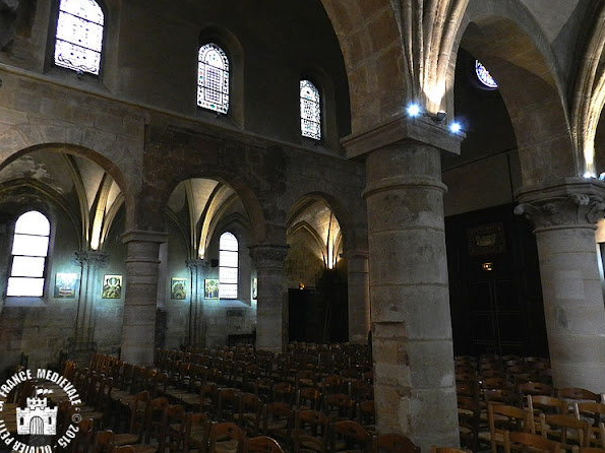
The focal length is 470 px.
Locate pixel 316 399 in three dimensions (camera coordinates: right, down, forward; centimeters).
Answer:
(17, 207, 565)

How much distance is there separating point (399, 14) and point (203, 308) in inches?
642

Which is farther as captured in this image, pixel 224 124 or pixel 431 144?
pixel 224 124

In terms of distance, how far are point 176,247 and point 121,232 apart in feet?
7.22

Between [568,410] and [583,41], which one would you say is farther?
[583,41]

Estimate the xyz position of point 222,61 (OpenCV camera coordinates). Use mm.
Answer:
(-2291, -4716, 13436)

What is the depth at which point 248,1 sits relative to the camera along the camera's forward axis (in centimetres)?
1338

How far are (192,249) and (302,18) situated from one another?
31.5 feet

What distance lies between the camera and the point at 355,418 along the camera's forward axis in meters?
6.04

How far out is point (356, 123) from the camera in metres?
4.96

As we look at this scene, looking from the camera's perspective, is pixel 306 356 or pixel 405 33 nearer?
pixel 405 33

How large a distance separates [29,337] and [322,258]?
41.4 ft

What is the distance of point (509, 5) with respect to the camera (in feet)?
21.7

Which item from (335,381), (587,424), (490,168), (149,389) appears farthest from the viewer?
(490,168)

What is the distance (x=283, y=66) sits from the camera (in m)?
14.1

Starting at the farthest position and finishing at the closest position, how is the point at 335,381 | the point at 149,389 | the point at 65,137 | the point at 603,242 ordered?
1. the point at 603,242
2. the point at 65,137
3. the point at 149,389
4. the point at 335,381

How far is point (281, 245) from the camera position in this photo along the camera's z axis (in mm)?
12464

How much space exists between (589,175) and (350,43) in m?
4.54

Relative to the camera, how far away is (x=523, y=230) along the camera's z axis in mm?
13199

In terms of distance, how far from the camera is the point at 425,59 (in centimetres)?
475

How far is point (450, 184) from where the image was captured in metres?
15.6

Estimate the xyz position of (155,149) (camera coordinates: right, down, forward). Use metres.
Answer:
(-3.47, -1.81, 11.11)

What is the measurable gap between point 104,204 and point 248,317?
25.5 ft
